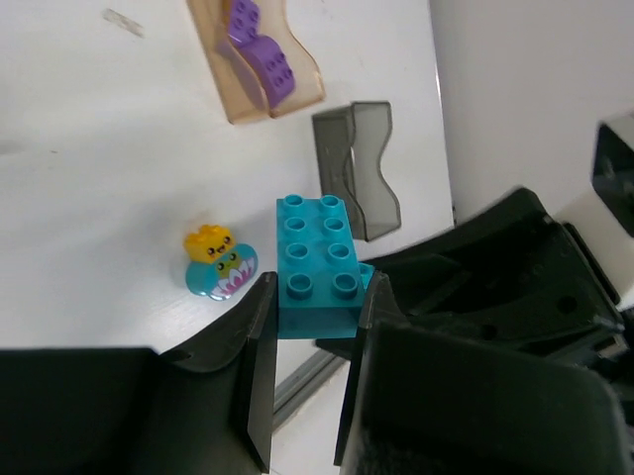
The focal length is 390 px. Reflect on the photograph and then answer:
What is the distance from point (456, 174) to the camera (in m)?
0.822

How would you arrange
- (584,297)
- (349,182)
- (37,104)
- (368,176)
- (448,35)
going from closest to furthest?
1. (584,297)
2. (37,104)
3. (349,182)
4. (368,176)
5. (448,35)

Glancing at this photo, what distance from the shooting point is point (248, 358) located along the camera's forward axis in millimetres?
82

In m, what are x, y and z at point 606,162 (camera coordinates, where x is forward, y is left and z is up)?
(0.176, -0.133, 0.036)

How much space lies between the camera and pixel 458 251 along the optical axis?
205 mm

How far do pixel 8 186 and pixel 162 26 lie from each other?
17.9cm

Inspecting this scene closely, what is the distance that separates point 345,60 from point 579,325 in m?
0.452

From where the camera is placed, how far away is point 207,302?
1.228 ft

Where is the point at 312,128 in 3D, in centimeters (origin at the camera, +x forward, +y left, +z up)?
(47.0, 0.5, 13.6)

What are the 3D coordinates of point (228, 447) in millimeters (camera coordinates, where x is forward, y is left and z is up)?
(72, 16, -38)

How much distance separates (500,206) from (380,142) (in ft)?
1.032

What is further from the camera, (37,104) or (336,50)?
(336,50)

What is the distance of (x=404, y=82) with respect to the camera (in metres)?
0.619

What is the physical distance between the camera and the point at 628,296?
0.541ft

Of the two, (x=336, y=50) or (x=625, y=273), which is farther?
(x=336, y=50)

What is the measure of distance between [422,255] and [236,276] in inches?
7.97

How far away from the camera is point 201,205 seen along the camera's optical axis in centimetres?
36.4

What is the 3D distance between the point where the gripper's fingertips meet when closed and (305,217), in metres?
0.033

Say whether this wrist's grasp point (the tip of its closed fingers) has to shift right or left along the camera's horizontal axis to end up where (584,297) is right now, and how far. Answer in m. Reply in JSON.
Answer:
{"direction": "right", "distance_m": 0.113}

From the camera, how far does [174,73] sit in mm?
337

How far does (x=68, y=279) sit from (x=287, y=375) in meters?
0.266

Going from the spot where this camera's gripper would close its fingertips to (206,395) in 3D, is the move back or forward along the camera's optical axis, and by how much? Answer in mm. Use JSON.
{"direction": "back", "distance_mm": 95}

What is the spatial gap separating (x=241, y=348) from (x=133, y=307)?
11.02 inches

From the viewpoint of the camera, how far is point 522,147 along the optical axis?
71.9cm

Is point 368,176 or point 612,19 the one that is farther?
point 612,19

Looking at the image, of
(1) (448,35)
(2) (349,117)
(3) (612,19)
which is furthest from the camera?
(1) (448,35)

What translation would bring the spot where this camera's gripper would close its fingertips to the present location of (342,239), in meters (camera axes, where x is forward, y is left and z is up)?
(0.010, -0.016, 0.017)
